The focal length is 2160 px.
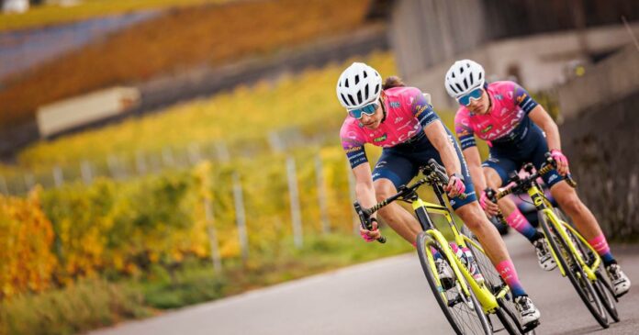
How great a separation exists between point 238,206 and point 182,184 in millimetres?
1515

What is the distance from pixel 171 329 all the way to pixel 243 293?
8.02 meters

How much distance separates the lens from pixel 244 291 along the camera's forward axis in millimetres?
35625

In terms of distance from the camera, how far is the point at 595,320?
58.1 feet

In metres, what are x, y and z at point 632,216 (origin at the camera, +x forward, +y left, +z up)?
(26.59, -3.84, -0.60)

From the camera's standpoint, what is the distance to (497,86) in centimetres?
1872

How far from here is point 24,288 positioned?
121 feet

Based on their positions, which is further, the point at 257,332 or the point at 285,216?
the point at 285,216

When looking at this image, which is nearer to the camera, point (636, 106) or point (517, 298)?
point (517, 298)

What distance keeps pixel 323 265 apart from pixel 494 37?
34.0 meters

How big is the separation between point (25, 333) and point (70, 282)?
6964mm

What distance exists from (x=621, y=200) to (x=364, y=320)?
4974mm

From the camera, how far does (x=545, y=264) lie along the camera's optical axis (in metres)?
18.0

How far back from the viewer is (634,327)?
1595 centimetres

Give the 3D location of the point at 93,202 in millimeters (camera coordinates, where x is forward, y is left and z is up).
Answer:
(40344, 4222, -651)

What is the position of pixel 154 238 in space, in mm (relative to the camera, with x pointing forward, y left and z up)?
(39750, 3029, -1299)

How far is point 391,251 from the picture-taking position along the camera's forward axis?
40.8m

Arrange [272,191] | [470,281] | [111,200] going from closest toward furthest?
[470,281]
[111,200]
[272,191]

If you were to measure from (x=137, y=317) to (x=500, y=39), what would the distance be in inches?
1616

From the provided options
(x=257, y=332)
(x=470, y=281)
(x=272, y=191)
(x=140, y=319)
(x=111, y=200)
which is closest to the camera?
(x=470, y=281)

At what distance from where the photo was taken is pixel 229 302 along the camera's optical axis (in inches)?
1288

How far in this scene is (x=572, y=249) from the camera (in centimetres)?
1709

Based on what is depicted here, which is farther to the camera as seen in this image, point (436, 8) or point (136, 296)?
point (436, 8)
